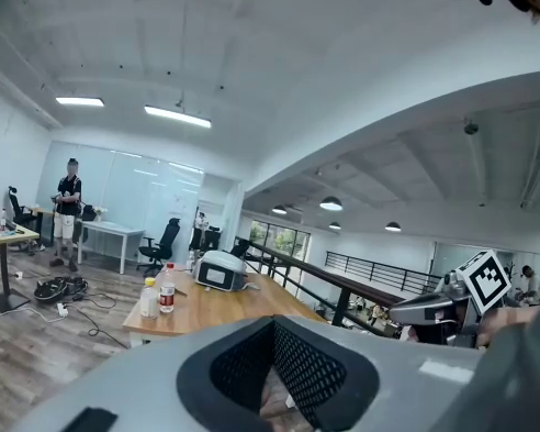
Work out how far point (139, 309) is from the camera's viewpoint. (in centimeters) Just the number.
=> 56.4
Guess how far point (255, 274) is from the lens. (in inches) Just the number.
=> 64.8
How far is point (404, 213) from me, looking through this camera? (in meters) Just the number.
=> 5.264
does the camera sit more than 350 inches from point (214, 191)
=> No.
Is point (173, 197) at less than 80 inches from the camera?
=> No.
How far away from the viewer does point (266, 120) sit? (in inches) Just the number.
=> 134.0
